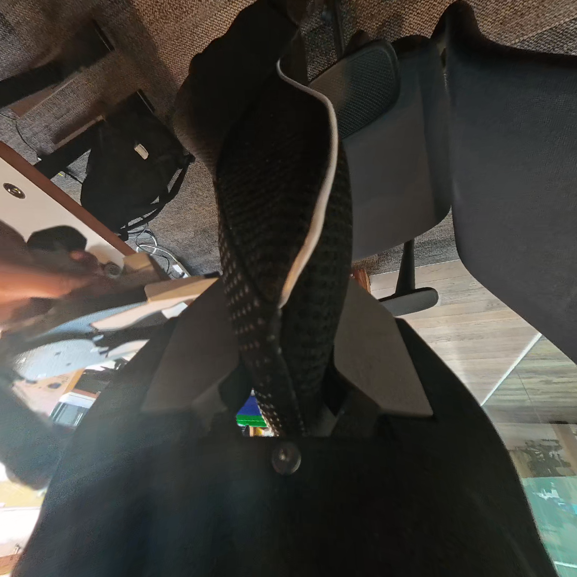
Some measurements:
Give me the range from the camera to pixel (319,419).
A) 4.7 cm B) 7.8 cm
B
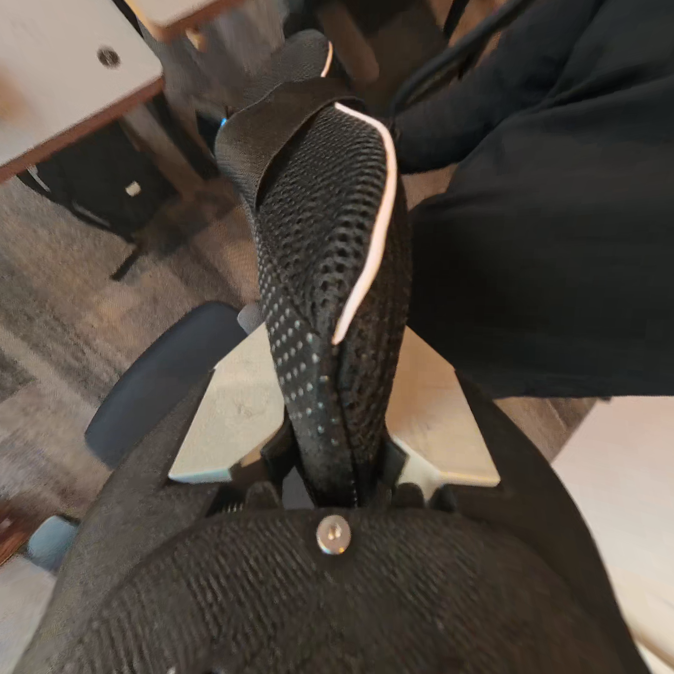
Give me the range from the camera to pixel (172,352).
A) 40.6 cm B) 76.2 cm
B
